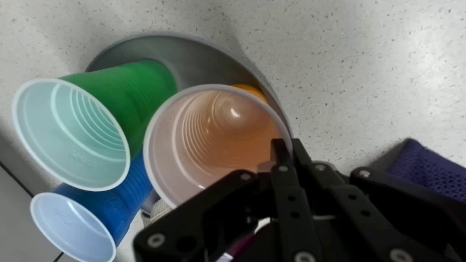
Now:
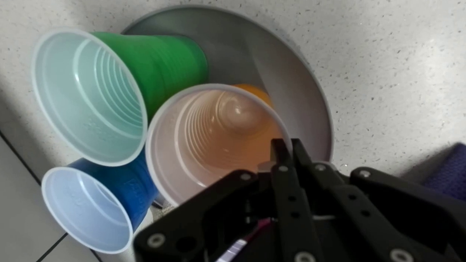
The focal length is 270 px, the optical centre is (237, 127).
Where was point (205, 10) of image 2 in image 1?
[163, 36]
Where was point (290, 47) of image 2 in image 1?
[243, 65]
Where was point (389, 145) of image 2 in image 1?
[347, 144]
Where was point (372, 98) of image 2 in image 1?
[326, 104]
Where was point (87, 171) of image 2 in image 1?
[71, 197]
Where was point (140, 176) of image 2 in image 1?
[120, 194]
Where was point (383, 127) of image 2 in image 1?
[340, 129]
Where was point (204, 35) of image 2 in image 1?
[167, 58]
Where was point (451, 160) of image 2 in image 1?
[402, 154]
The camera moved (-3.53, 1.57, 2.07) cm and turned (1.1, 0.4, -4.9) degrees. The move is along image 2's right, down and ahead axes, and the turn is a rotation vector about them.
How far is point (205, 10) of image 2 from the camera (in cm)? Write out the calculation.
Match in image 1: (163, 36)
Lens distortion: small
Corrected for the turn = (163, 36) rotated by (-1.1, -0.4, 4.9) degrees = (169, 36)
Shift in x = 169 - 205 = -36 px
Pixels from centre = 169 - 237 = -68 px
Depth = (focal length × move right - pixels from centre × move ahead) / shift = (270 × (-3.53) - (-68) × 2.07) / (-36) = (-953.1 - (-140.76)) / (-36) = -812.34 / (-36) = 22.6 cm
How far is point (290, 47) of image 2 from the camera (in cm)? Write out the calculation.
Match in image 1: (243, 65)
Lens distortion: small
Corrected for the turn = (243, 65) rotated by (-1.1, -0.4, 4.9) degrees = (246, 71)
Shift in x = 246 - 290 = -44 px
Pixels from centre = 246 - 237 = 9 px
Depth = (focal length × move right - pixels from centre × move ahead) / shift = (270 × (-3.53) - 9 × 2.07) / (-44) = (-953.1 - 18.63) / (-44) = -971.73 / (-44) = 22.1 cm
